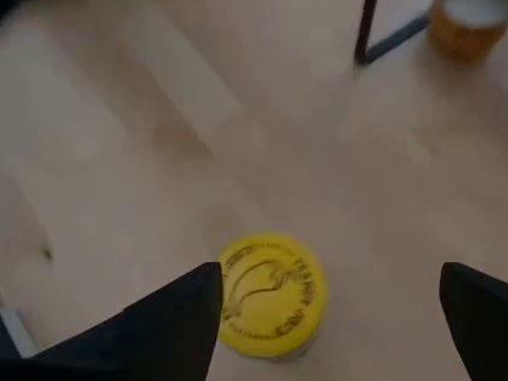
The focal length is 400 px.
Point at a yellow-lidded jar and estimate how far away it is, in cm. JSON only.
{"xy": [269, 295], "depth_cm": 14.9}
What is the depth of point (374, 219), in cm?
27.9
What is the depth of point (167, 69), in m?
0.339
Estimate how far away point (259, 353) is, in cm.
14.5
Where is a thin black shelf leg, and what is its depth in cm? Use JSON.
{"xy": [365, 40], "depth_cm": 31.1}
